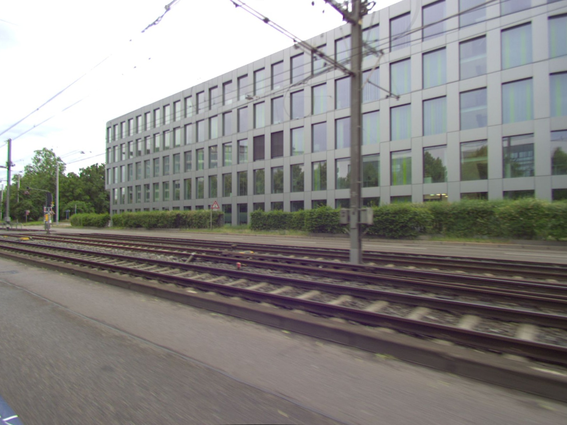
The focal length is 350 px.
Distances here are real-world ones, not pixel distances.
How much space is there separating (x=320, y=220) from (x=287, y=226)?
4.57 metres

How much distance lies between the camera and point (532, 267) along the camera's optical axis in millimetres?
10359

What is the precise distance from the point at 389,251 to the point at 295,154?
2104 centimetres

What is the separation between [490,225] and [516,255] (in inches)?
230

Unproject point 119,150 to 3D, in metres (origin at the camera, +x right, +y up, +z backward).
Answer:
(-27.04, 9.94, -56.82)

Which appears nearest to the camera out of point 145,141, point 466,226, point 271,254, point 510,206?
point 271,254

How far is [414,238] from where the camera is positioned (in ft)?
66.2

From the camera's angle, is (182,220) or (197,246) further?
(182,220)

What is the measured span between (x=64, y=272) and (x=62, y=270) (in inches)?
6.1

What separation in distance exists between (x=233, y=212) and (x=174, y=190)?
1242 cm

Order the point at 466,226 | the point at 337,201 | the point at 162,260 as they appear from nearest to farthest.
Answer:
the point at 162,260
the point at 466,226
the point at 337,201

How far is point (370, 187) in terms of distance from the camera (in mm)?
32313

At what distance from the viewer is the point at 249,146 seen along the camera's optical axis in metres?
38.4

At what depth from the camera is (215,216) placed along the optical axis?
109 ft

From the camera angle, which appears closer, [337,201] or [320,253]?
[320,253]

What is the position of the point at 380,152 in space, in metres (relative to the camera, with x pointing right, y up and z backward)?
(7.83, 4.75, -29.28)

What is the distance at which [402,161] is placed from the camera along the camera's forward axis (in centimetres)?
2859

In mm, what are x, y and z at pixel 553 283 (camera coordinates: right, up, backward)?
(5305, -1367, -7311)

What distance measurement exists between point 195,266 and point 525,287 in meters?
8.20

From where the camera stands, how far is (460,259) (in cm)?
1216

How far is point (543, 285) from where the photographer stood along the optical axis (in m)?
7.17

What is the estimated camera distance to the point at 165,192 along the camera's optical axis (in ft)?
160
